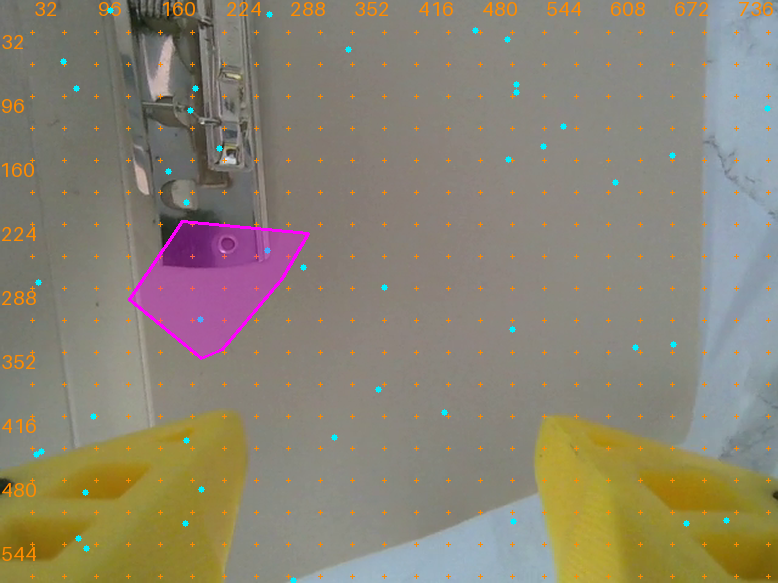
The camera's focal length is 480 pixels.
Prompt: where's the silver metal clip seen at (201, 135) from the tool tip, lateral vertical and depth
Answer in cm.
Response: 5.4cm left; 4.5cm up; 6.7cm forward

